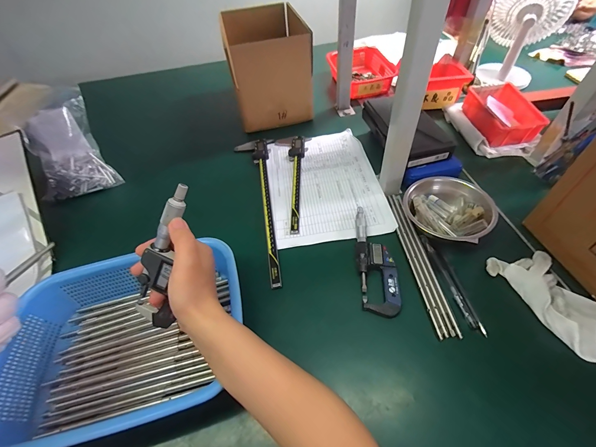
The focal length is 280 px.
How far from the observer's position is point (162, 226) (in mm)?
280

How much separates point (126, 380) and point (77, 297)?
0.155m

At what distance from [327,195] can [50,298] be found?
44.2 cm

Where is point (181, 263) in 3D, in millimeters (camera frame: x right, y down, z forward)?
(-109, 37, 259)

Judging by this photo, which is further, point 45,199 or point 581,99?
point 45,199

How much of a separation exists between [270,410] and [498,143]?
2.019 ft

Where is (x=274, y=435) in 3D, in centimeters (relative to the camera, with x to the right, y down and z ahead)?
(-2.1, 18.6, 24.4)

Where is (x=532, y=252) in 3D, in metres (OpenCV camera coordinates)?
(0.342, 0.042, 0.405)

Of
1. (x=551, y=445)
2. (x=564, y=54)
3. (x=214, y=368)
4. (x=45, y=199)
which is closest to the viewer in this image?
(x=214, y=368)

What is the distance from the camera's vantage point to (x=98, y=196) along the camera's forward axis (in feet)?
1.911

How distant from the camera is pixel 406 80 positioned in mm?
360

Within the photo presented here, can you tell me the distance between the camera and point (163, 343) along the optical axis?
0.350 metres

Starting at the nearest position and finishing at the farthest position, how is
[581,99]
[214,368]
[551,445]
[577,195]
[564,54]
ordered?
[214,368]
[551,445]
[577,195]
[581,99]
[564,54]

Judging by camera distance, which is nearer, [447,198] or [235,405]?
[235,405]

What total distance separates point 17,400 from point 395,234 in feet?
1.733

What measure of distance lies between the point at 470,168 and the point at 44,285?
0.751 meters

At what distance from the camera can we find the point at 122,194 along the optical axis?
1.961ft

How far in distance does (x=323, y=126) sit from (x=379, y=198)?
0.277 metres

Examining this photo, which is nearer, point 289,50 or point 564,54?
point 289,50

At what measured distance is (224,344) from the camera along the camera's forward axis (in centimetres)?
25.4

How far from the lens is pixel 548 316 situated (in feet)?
1.114

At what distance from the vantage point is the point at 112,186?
590mm

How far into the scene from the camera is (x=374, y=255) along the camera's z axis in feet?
1.375
